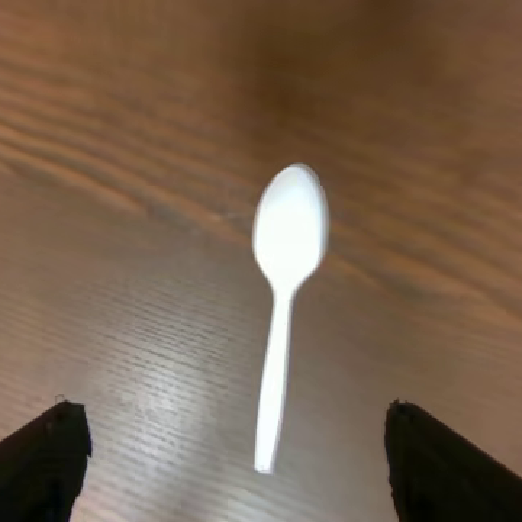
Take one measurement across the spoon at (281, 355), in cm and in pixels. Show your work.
Actual span ≈ 16.6 cm
Edge pixels: (275, 460), (294, 164)
Apparent span = √((294 − 275)² + (460 − 164)²) = 297 px
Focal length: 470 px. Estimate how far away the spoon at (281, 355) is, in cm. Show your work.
Distance from the camera = focal length × actual span ÷ apparent span = 470 × 16.6 ÷ 297 = 26.3 cm
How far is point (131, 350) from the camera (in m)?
0.265
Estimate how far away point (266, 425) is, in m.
0.265
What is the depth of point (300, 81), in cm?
24.7
